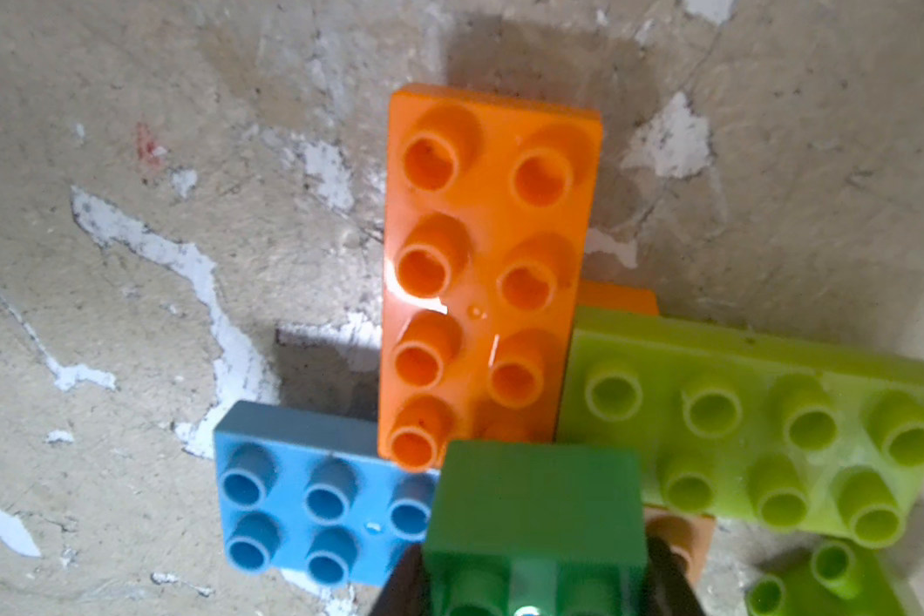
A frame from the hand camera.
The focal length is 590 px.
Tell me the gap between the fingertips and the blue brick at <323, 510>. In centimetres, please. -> 4.3
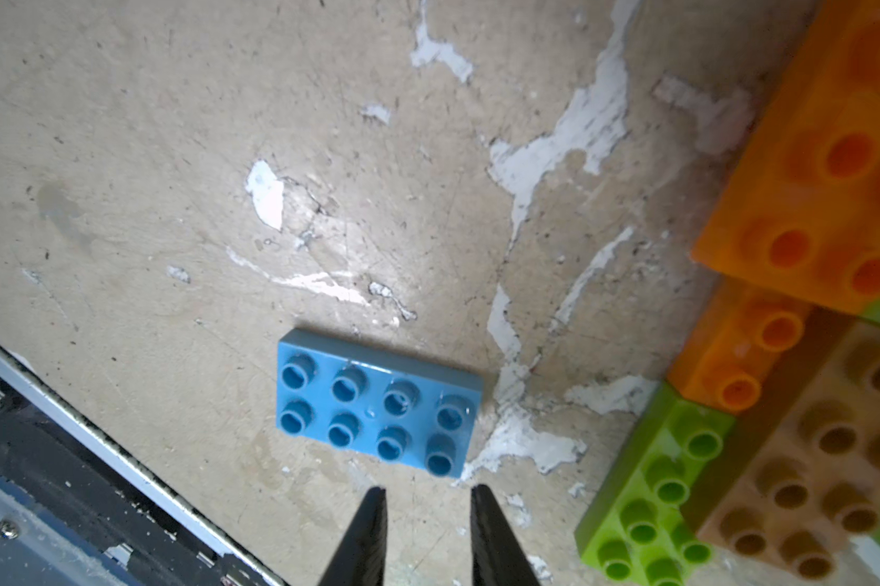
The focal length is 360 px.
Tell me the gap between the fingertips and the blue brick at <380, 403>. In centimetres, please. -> 3.0
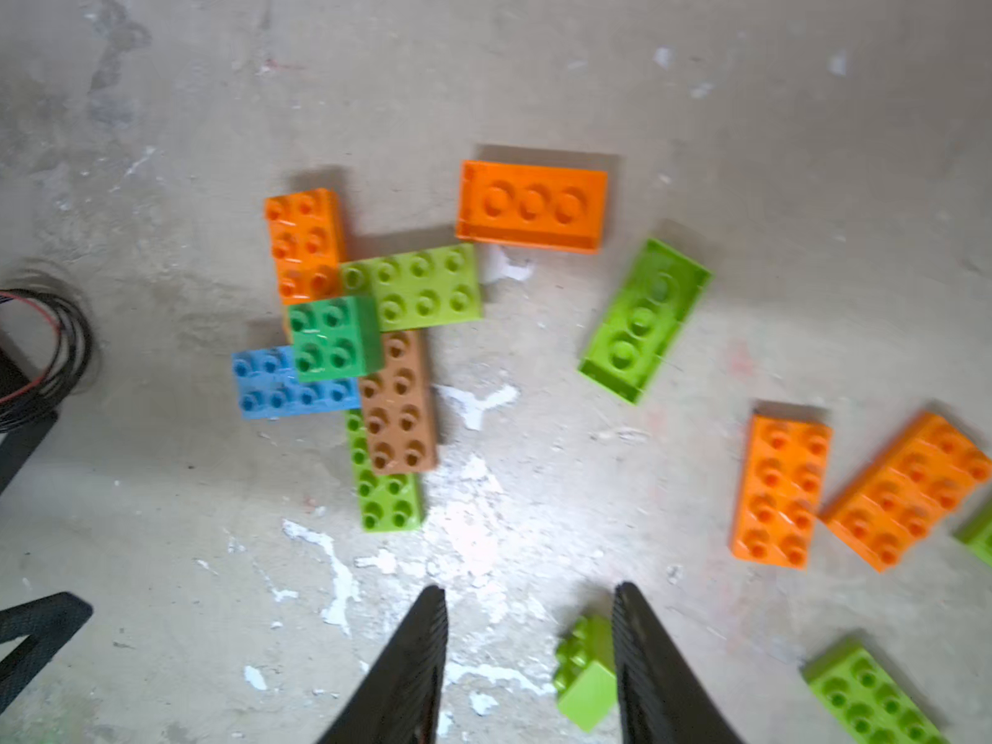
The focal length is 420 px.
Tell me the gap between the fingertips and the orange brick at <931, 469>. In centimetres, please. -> 19.4
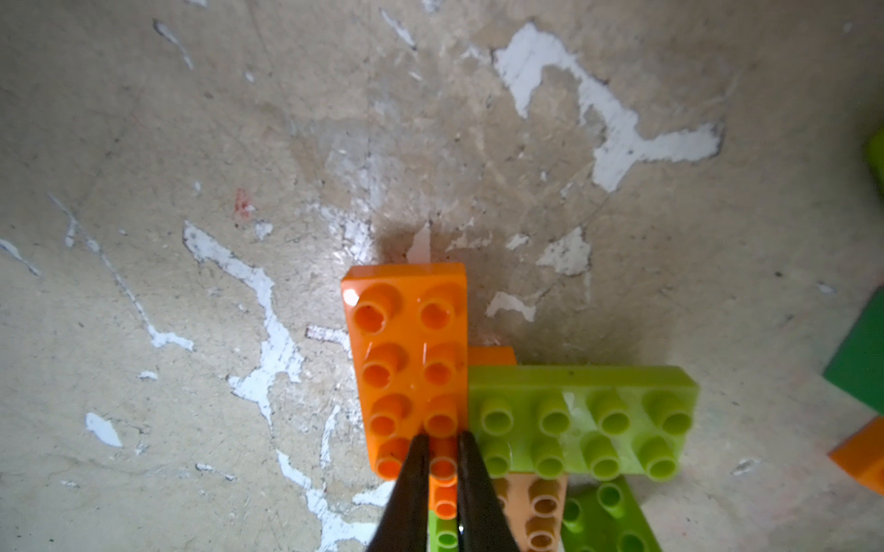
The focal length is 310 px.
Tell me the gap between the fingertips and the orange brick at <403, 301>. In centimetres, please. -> 4.8
